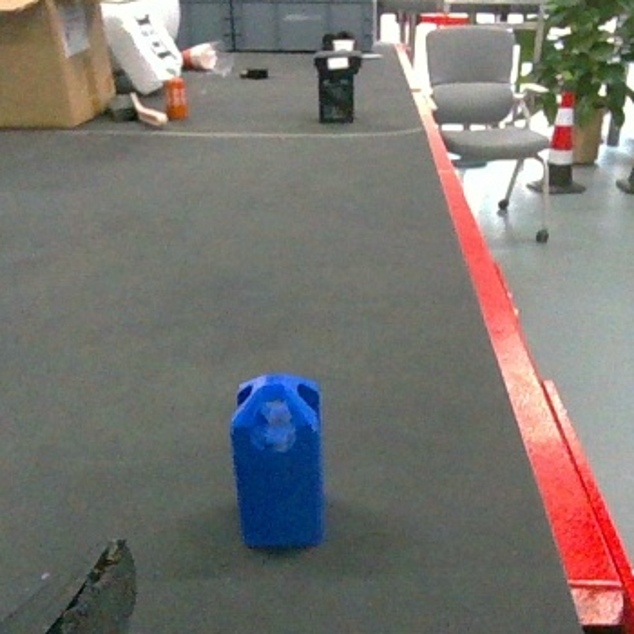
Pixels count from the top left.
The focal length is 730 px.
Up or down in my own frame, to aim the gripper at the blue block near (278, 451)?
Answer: down
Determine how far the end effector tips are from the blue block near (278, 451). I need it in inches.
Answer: 11.1 inches
